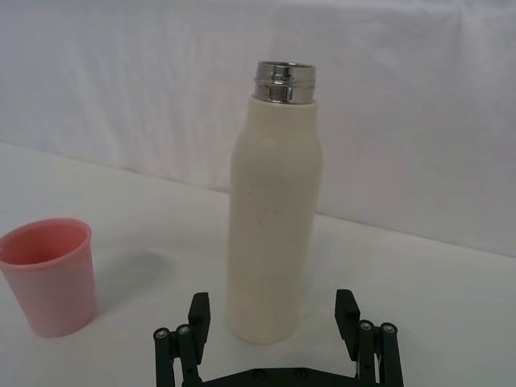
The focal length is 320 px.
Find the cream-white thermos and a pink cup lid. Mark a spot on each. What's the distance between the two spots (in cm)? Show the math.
Cream-white thermos: pixel (272, 226), depth ≈ 22.3 cm
Pink cup lid: pixel (51, 275), depth ≈ 23.6 cm
Offset across the image ≈ 16.9 cm
Depth offset = 23.6 − 22.3 = 1.3 cm
Total distance = √(offset across the image² + depth offset²) = √(16.9² + 1.3²) = 16.9 cm
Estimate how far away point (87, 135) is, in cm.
58.4
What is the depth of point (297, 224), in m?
0.23
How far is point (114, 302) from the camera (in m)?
0.31
